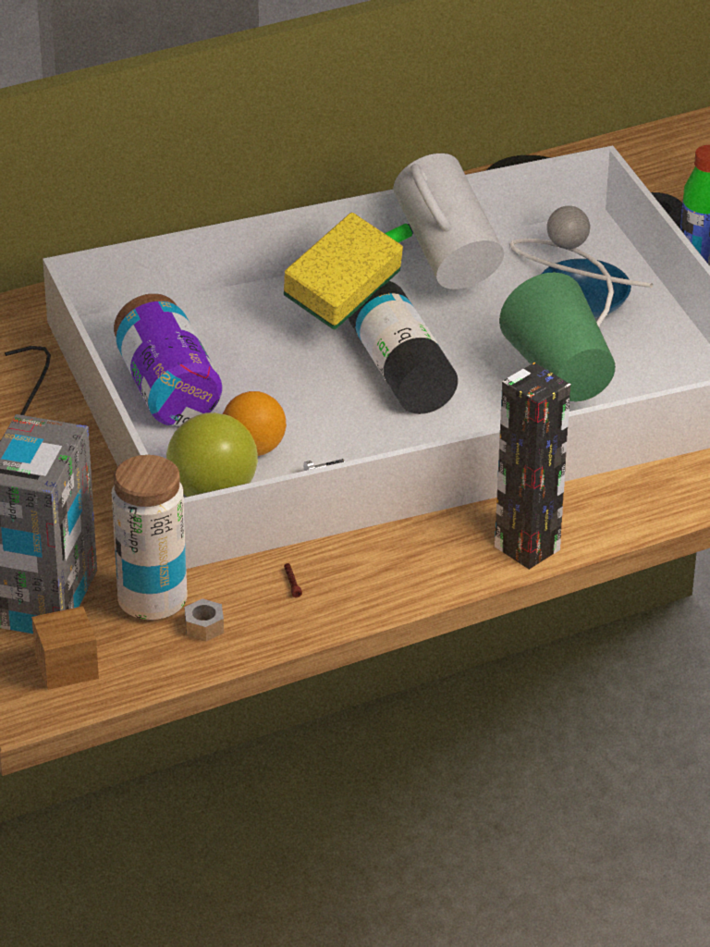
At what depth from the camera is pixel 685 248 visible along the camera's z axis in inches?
113.42

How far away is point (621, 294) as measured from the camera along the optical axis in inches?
114.76

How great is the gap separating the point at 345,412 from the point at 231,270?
236mm

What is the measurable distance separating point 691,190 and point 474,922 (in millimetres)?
910

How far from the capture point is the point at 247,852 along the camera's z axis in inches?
134.28

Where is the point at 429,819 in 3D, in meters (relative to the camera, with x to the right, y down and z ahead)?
(0.087, 0.403, 3.453)

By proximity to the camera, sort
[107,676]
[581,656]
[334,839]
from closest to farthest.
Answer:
[107,676]
[334,839]
[581,656]

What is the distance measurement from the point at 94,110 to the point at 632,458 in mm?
649

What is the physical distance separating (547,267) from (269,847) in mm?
850

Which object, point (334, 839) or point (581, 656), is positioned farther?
point (581, 656)

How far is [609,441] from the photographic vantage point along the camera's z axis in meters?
2.702

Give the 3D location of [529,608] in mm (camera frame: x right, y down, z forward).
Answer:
(214, 166, 3642)

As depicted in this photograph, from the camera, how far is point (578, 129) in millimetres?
3224

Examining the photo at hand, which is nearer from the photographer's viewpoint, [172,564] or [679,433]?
[172,564]

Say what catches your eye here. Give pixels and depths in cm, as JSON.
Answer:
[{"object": "nut", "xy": [204, 626], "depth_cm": 252.9}, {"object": "box", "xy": [532, 464], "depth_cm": 254.3}]

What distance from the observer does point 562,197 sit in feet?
9.931

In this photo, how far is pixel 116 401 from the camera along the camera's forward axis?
8.789 ft

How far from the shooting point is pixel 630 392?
281.3 cm
